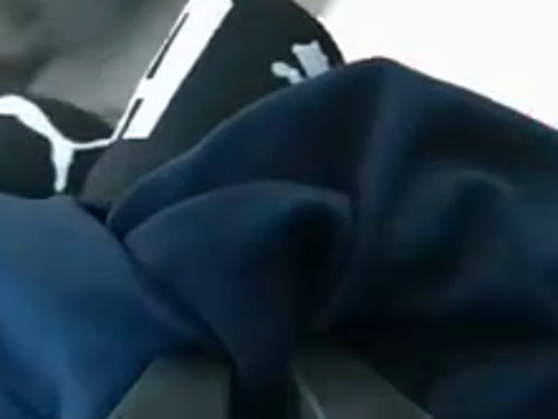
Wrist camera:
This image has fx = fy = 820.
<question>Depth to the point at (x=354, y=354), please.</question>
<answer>9.5 cm</answer>
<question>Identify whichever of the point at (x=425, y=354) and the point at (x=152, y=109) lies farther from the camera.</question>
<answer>the point at (x=152, y=109)</answer>
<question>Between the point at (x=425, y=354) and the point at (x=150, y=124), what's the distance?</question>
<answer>5.5 cm</answer>
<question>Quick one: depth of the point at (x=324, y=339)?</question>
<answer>10.2 cm</answer>
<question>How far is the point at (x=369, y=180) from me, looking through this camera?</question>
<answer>11.0 cm</answer>
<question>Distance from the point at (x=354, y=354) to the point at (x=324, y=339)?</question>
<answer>0.8 cm</answer>
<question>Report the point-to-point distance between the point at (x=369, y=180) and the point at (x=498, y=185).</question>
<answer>1.8 cm</answer>
